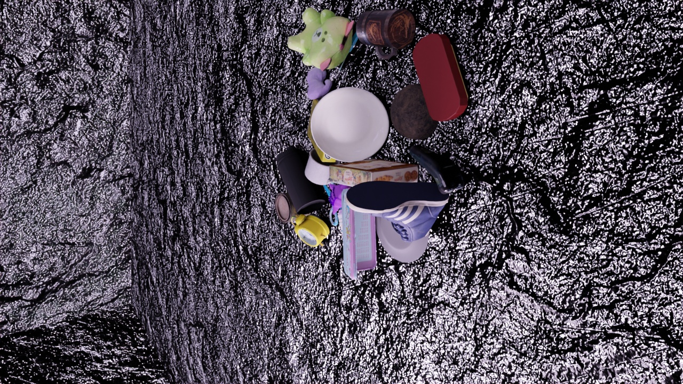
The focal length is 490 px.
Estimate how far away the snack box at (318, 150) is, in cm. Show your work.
Opposite edges: (312, 99), (331, 163)
Physical size across the line of sight: about 17.3 cm
Size in pixels = sqrt((331 - 312)^2 + (163 - 99)^2) = 67 px
Depth = focal length * physical size / size in pixels = 490 * 17.3 / 67 = 126.5 cm
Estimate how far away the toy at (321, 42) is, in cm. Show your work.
Opposite edges: (289, 37), (344, 61)
Physical size across the line of sight: about 14.8 cm
Size in pixels = sqrt((344 - 289)^2 + (61 - 37)^2) = 60 px
Depth = focal length * physical size / size in pixels = 490 * 14.8 / 60 = 120.9 cm
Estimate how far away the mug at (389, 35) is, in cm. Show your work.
Opposite edges: (356, 33), (415, 33)
Physical size across the line of sight: about 12.8 cm
Size in pixels = 415 - 356 = 59 px
Depth = focal length * physical size / size in pixels = 490 * 12.8 / 59 = 106.3 cm
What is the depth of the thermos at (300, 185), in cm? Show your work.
Opposite edges: (287, 148), (314, 210)
Physical size across the line of sight: about 19.6 cm
Size in pixels = sqrt((314 - 287)^2 + (210 - 148)^2) = 68 px
Depth = focal length * physical size / size in pixels = 490 * 19.6 / 68 = 141.2 cm
